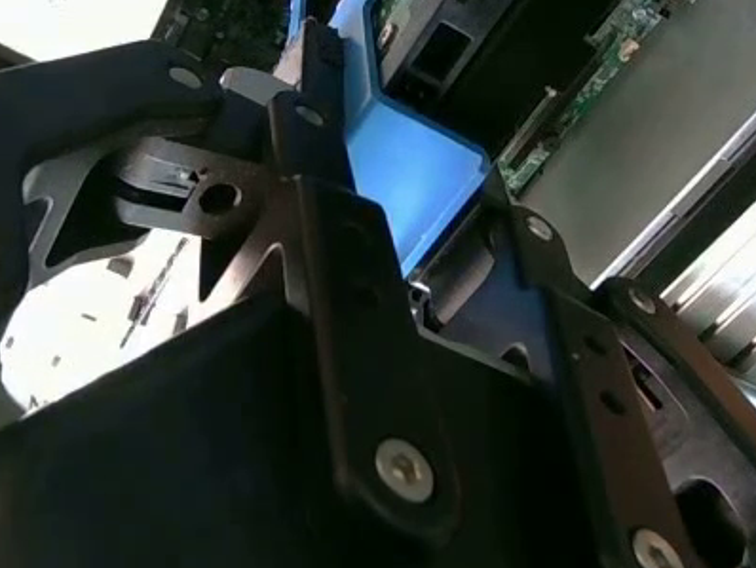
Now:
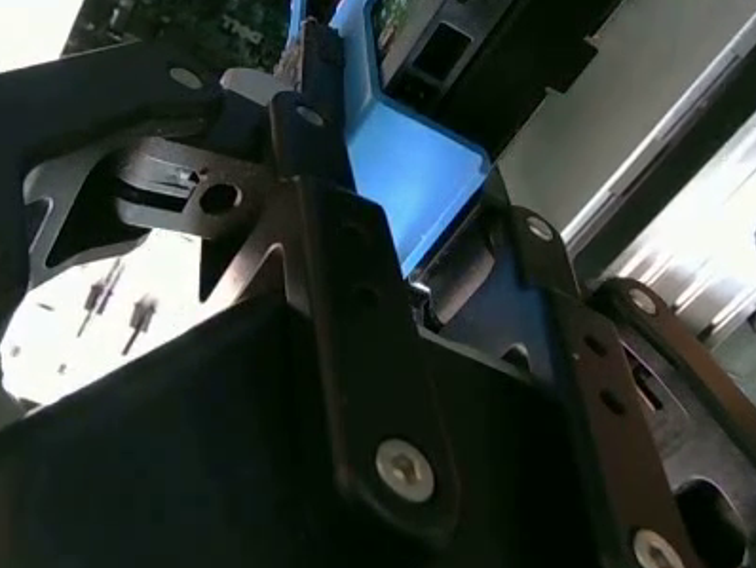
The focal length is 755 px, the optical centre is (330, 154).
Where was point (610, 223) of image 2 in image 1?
[672, 244]
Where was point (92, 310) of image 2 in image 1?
[135, 321]
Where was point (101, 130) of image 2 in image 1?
on the gripper
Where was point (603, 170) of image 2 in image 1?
[662, 190]
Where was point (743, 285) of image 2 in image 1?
out of view
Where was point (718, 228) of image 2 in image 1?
out of view
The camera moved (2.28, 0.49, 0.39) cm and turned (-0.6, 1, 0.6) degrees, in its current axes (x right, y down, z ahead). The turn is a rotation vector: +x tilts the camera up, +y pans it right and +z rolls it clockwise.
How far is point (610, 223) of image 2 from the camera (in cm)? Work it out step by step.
In image 1: (672, 244)
Lens distortion: small
Without the rotation = (672, 244) rotated by (0.6, -1, -0.6) degrees = (657, 232)
Shift in x = 657 - 610 = 47 px
Pixels from centre = 657 - 330 = 327 px
Depth = (focal length * move right - pixels from centre * move ahead) / shift = (755 * 2.28 - 327 * 0.39) / 47 = (1721.4 - 127.53) / 47 = 1593.87 / 47 = 33.9 cm
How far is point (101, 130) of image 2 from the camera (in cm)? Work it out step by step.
In image 1: it moves with the camera, so can't triangulate
Estimated depth ≈ 9.3 cm
